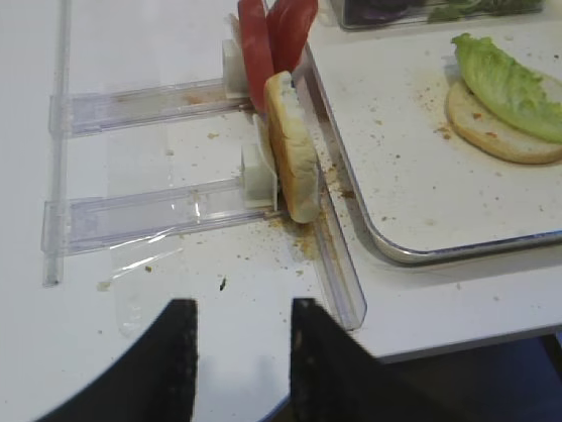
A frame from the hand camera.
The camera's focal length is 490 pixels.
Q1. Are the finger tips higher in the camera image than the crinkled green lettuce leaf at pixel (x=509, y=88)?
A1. No.

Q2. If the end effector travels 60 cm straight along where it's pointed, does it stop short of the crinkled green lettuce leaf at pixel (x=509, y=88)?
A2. No.

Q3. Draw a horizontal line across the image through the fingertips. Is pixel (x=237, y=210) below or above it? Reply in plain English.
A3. Pixel (x=237, y=210) appears above the fingertips in the image.

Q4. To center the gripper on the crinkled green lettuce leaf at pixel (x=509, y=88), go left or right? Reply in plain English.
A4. To line up with the crinkled green lettuce leaf at pixel (x=509, y=88), the gripper must shift right.

